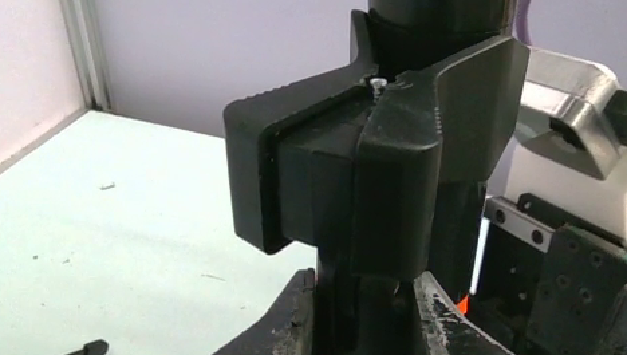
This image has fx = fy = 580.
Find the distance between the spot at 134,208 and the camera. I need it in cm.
68.0
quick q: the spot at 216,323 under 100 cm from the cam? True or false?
true
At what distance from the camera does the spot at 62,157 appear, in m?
0.763
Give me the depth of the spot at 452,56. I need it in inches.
5.2
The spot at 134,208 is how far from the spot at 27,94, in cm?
24.8
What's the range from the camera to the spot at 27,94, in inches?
31.3
